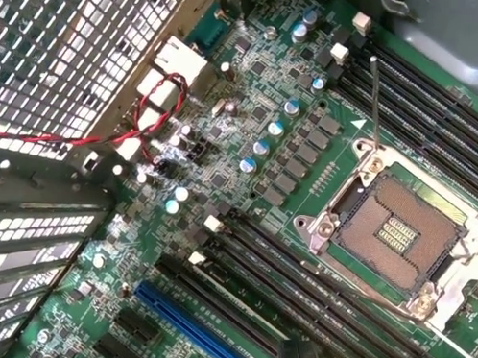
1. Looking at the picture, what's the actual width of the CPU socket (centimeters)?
approximately 8.6 cm
